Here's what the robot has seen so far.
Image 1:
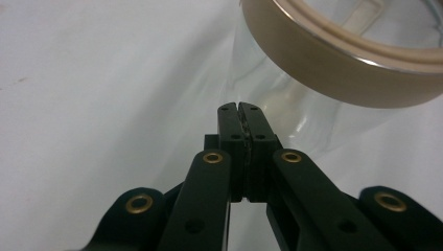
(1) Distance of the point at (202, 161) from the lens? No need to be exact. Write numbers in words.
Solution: seven centimetres
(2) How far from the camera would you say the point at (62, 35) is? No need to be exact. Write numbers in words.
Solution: sixteen centimetres
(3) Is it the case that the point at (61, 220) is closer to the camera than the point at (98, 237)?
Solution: nope
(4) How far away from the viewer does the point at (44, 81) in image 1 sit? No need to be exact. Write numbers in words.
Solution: fifteen centimetres
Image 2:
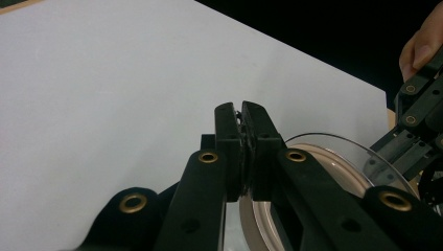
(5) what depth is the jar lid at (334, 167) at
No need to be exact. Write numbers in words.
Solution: thirteen centimetres
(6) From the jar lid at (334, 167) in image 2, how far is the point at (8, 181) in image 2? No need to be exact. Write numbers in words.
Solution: twenty-two centimetres
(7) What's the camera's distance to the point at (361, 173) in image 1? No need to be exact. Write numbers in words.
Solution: fourteen centimetres
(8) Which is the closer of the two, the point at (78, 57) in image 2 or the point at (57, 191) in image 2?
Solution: the point at (57, 191) in image 2
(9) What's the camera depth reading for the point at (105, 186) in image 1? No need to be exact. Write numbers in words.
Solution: thirteen centimetres
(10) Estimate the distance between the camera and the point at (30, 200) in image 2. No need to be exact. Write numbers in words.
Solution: sixteen centimetres
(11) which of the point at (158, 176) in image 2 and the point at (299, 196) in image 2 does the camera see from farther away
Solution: the point at (158, 176) in image 2
